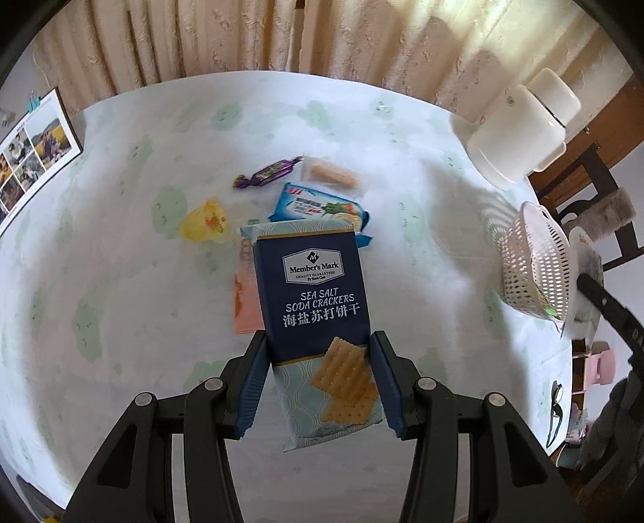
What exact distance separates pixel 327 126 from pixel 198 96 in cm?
20.7

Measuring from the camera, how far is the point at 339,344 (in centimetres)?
11.6

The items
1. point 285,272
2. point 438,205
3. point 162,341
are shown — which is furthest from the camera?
point 438,205

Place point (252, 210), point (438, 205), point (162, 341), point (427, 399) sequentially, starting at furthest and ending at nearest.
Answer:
point (438, 205) > point (252, 210) > point (162, 341) > point (427, 399)

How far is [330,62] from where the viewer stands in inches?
21.44

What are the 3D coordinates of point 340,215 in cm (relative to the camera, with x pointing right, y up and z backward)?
(1.9, 5.5, -23.2)

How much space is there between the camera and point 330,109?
0.310 metres

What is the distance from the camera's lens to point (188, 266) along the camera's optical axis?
0.212 metres

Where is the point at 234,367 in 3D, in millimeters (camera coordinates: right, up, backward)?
(-34, -37, -88)

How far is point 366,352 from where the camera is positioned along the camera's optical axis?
0.118m

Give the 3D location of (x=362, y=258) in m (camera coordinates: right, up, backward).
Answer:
(0.041, 0.014, -0.246)

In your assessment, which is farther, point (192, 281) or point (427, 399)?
point (192, 281)

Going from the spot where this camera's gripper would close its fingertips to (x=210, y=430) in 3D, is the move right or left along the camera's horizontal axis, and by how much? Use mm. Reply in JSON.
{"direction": "left", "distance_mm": 31}

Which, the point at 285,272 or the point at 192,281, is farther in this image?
the point at 192,281

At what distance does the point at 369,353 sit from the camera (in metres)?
0.116

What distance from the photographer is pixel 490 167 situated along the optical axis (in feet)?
1.047

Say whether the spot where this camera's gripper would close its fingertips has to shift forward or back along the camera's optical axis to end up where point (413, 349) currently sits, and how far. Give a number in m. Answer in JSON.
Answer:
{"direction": "forward", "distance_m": 0.097}

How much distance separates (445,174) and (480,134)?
0.132 metres

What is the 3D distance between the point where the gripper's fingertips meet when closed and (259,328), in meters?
0.085

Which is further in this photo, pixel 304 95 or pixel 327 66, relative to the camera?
pixel 327 66

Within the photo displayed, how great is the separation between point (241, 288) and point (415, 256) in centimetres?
18.4

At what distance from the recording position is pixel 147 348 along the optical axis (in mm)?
181

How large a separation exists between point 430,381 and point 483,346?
0.767 feet

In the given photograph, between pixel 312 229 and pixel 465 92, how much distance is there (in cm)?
106.4

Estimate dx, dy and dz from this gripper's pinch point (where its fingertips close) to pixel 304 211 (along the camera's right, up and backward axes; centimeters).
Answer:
(-1.5, 9.2, -9.5)

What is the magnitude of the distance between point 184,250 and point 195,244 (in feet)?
0.044

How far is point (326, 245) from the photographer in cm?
12.5
